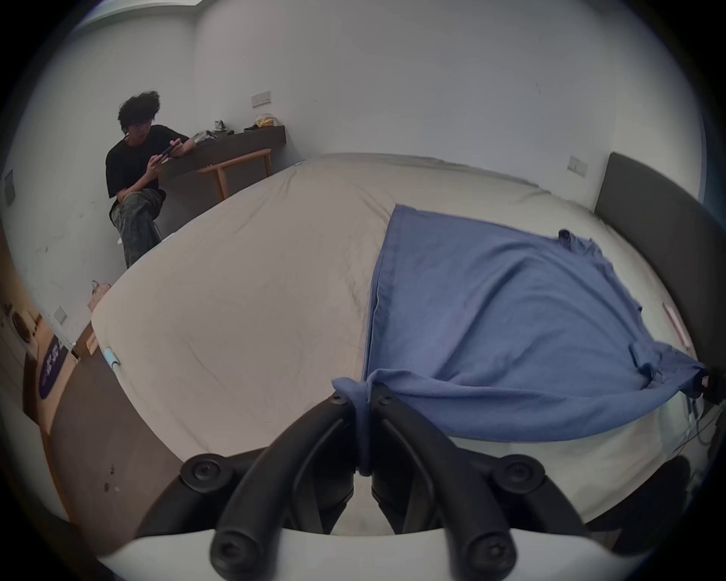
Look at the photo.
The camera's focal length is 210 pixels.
**Question:** Which is more close to camera, the spot at pixel (270, 336) or the spot at pixel (267, 249)?
**Answer:** The spot at pixel (270, 336) sits closer.

**Question:** Which has the larger distance to the camera, the spot at pixel (403, 318) or the spot at pixel (458, 277)?
**Answer:** The more distant is the spot at pixel (458, 277).

**Question:** Camera-to-spot at pixel (363, 253) range?
**Answer:** Maybe 359 millimeters.

**Question:** Tell me which of the spot at pixel (526, 235) and the spot at pixel (357, 270) is more distant from the lens.
**Answer:** The spot at pixel (526, 235) is the more distant one.

**Question:** From the spot at pixel (267, 249), how far is the spot at pixel (357, 270)?
**Answer:** Close to 187 millimeters.

